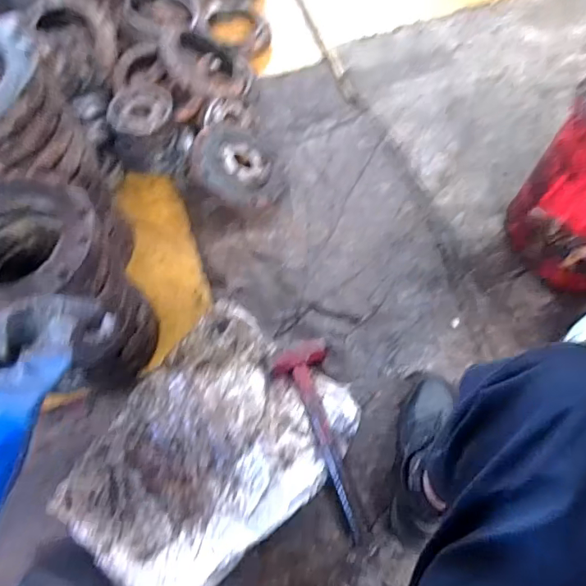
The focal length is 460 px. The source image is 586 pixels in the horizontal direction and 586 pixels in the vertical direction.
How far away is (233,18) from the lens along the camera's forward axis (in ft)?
3.978

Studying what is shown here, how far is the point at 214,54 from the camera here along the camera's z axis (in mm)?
1094

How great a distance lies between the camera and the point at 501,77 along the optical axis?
1.133 m

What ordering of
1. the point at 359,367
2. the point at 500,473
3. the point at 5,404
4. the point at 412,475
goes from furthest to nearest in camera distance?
the point at 359,367 > the point at 412,475 > the point at 500,473 > the point at 5,404

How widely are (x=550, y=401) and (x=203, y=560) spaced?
56.0 centimetres

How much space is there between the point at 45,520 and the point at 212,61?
101.5 cm

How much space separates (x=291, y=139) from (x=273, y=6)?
46.9 cm

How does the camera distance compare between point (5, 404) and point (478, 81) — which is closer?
point (5, 404)

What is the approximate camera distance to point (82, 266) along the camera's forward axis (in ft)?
1.773

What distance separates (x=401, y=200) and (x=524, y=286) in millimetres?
297

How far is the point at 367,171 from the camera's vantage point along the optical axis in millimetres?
1020

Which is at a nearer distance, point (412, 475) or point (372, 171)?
point (412, 475)

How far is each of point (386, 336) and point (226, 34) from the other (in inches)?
34.31

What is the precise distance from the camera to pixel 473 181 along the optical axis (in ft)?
3.286

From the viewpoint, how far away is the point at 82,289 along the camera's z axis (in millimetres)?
544

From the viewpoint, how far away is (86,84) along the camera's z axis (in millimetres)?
939

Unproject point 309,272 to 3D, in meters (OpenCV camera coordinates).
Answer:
(0.033, -0.040, 0.913)

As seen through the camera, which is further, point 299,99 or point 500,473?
point 299,99

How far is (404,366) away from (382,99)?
654mm

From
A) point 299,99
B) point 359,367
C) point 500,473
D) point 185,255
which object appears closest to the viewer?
point 500,473

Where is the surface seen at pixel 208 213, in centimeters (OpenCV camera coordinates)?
(-17.8, -16.7, 97.6)

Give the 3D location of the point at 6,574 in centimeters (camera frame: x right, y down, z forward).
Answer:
(-44.0, 43.3, 71.0)

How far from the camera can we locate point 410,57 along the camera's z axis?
117.2cm
